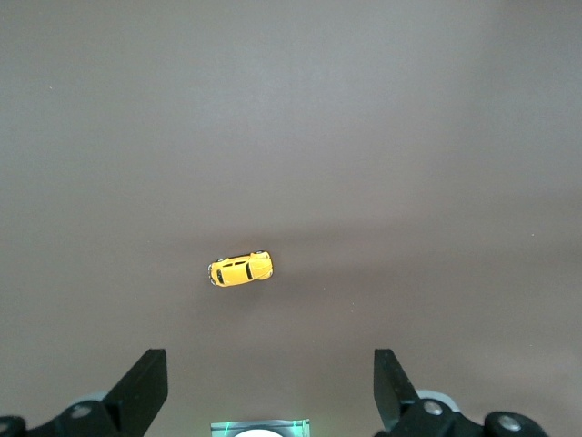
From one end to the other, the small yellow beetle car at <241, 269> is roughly 11 centimeters.
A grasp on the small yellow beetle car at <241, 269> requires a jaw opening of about 5 centimeters.
